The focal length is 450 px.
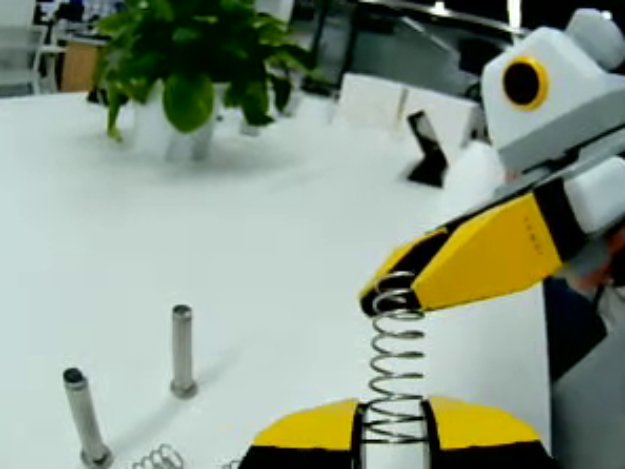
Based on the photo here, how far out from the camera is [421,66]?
5.22 meters

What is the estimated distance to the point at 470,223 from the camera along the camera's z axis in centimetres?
13.3

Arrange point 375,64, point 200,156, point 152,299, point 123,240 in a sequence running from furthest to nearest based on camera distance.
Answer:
point 375,64, point 200,156, point 123,240, point 152,299

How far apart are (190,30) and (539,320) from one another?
1.817 feet

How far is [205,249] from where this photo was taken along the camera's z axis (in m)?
0.44

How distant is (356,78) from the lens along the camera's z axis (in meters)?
1.46

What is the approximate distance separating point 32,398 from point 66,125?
0.71 meters

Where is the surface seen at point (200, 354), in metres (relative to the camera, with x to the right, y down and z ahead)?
(-0.078, 0.082, 0.294)

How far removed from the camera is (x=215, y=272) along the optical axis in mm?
403

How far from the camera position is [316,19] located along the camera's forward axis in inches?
211.39

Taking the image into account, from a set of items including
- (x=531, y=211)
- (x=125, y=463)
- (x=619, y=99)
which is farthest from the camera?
(x=125, y=463)

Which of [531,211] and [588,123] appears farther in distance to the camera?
[588,123]

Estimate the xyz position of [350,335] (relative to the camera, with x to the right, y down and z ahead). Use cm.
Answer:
(2.8, 8.0, 34.6)

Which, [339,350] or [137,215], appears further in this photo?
[137,215]

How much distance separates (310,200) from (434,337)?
1.062 ft

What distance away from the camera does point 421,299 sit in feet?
0.41

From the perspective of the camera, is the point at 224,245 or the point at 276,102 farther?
the point at 276,102

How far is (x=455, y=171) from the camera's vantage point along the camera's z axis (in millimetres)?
1013

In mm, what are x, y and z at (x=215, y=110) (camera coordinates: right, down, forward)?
(-167, -204, 721)

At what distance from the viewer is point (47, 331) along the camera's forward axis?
27.2cm

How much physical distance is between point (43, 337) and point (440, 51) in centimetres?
571.0

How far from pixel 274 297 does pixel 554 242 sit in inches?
10.97

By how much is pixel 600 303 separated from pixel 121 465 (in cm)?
100.6
